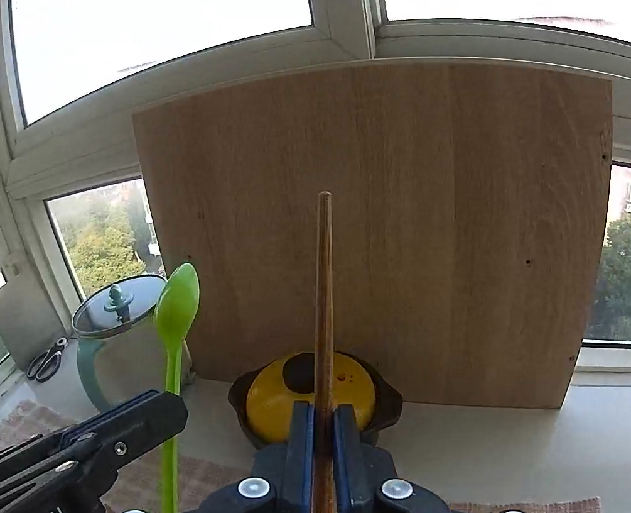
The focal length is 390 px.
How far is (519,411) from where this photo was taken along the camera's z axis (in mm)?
432

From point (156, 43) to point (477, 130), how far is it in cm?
42.8

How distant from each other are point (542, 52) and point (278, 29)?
30.2cm

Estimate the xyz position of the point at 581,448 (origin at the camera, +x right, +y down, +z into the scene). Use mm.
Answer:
(333, 223, 350)

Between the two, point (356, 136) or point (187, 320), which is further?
point (356, 136)

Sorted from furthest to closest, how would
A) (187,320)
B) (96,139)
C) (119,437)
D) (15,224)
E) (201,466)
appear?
(15,224), (96,139), (201,466), (187,320), (119,437)

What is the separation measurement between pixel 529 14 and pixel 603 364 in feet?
1.63

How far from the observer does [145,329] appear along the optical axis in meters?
0.49

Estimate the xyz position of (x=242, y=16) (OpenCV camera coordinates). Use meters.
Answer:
(-0.089, -0.302, 0.408)

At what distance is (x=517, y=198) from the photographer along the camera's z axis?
1.156 ft

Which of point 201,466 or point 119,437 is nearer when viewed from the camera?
point 119,437

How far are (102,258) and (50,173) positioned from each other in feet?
0.70

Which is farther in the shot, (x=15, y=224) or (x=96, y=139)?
(x=15, y=224)

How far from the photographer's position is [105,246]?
26.96 inches

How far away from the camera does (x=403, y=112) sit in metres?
0.36

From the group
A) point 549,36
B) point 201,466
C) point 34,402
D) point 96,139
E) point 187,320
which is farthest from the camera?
point 34,402

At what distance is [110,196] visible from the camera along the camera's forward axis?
0.63 meters

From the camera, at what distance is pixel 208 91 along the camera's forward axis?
0.41m

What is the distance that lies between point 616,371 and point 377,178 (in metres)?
0.47

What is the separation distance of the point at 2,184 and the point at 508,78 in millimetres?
874

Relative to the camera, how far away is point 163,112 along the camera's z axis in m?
0.43

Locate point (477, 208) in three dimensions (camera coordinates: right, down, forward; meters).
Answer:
(0.164, -0.053, 0.370)

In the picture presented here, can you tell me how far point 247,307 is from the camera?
500mm
